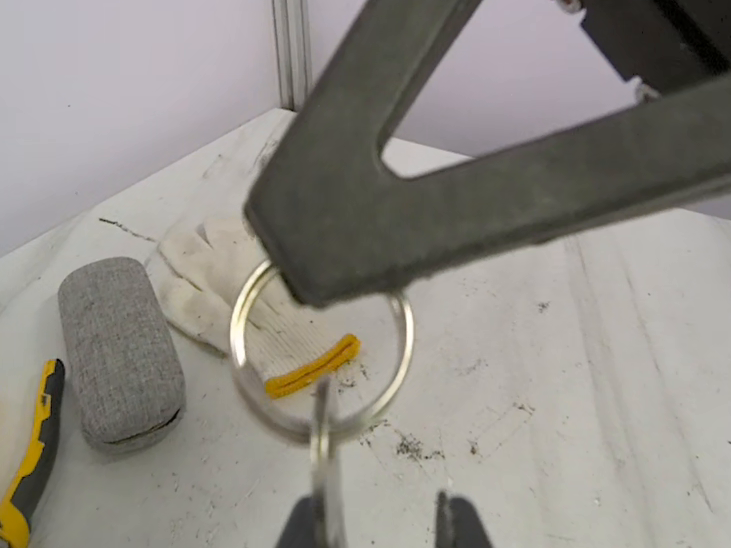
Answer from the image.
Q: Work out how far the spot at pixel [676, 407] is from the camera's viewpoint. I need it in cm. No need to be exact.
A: ~42 cm.
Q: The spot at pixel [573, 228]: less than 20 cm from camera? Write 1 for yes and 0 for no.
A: 1
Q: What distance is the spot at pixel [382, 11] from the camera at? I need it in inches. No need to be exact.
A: ~3 in.
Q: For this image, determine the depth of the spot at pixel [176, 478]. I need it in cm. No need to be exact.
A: ~40 cm.
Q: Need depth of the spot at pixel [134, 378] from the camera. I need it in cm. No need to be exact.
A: ~40 cm.
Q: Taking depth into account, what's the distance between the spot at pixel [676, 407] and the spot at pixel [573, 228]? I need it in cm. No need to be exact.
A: ~39 cm.
